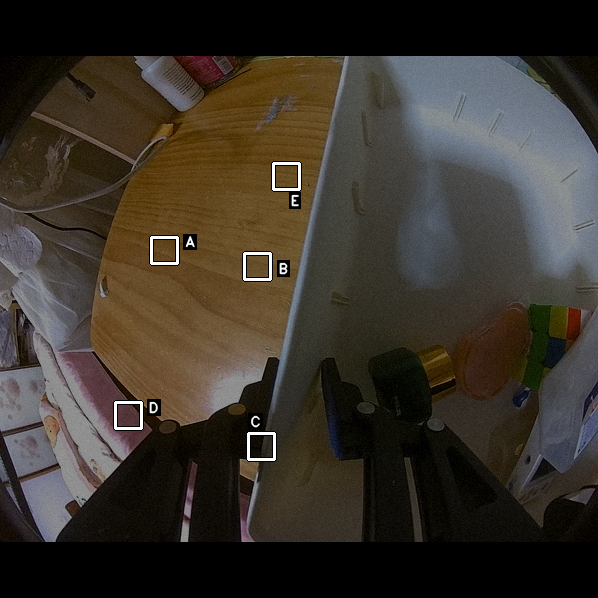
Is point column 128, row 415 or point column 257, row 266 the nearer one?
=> Point column 257, row 266
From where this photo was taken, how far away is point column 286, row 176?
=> 15.4 centimeters
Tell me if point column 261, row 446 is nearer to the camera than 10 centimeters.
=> Yes
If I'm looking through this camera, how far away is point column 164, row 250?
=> 18.1 centimeters
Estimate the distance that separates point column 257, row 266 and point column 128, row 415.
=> 98.7 centimeters
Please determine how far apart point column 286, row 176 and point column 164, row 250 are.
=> 12.7 centimeters
